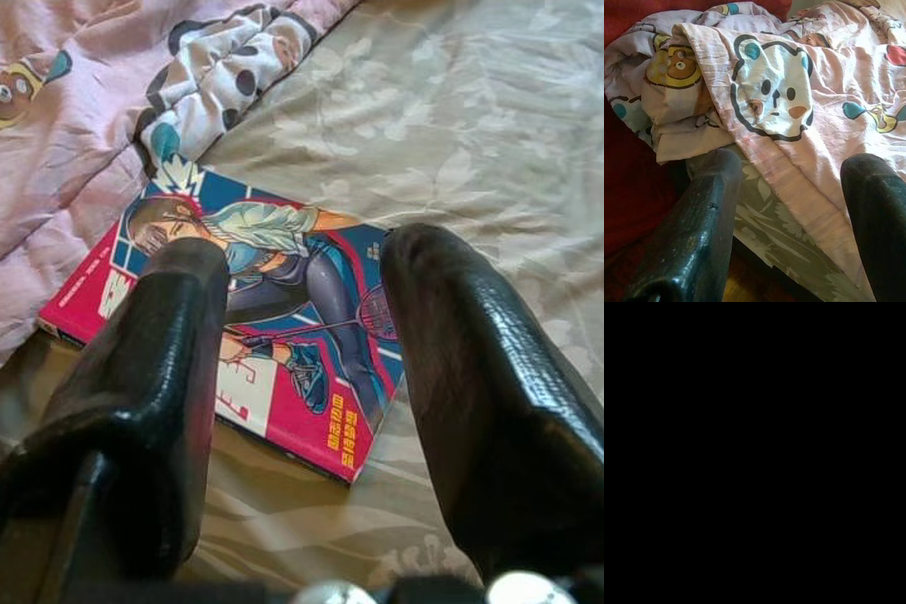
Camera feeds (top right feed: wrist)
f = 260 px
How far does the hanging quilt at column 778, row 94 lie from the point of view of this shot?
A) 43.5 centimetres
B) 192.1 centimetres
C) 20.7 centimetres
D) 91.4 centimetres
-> A
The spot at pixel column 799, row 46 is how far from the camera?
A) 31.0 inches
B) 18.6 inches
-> B
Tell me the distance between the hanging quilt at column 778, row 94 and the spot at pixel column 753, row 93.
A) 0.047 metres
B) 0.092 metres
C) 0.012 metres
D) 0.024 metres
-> A
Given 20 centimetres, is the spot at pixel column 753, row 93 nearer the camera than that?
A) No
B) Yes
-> A
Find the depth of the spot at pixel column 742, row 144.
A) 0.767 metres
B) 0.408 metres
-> B
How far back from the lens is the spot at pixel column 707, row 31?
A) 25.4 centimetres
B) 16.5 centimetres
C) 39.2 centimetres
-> C
